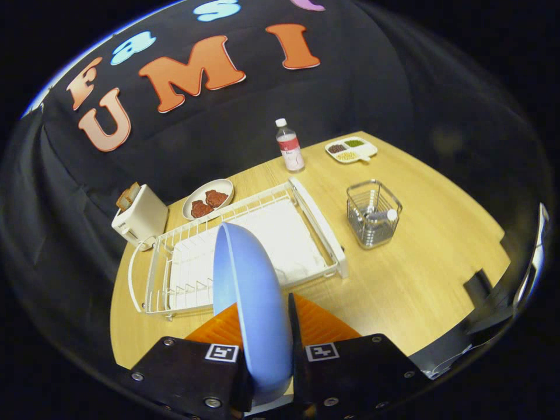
1. What's the depth of the blue plate at (251, 303) in this frame?
About 8.6 centimetres.
2. In terms of distance to the camera, which is greater: the table at (417, 280) or the surface at (330, 94)?
The surface at (330, 94).
3. am i right that the surface at (283, 232) is further from camera than the surface at (199, 344)
Yes.
4. When you look at this picture and think about how far things are from the camera, which would you say is nearer, the surface at (354, 173) or the white dish rack at (283, 233)?
The white dish rack at (283, 233).
5. At what distance from the camera does the surface at (353, 243) appear?
About 33.2 centimetres.
6. What's the length of the vector from the white dish rack at (283, 233) to the blue plate at (251, 303)?
About 32.0 centimetres.
